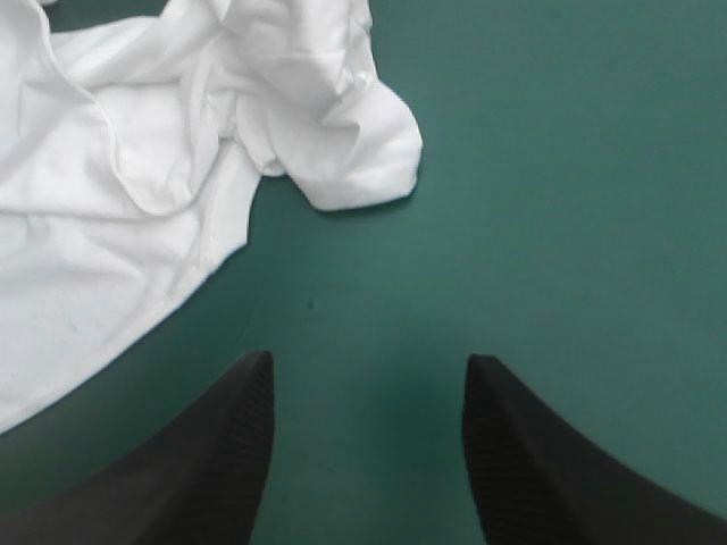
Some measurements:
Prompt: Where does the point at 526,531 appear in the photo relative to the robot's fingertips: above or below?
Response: Below.

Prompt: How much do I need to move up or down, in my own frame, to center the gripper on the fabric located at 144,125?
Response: 1.9 centimeters up.

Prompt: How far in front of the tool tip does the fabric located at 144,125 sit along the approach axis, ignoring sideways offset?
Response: Roughly 25.5 centimeters.

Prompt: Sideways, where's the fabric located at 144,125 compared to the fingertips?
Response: 13.9 centimeters left.

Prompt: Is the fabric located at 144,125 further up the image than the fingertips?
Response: Yes.

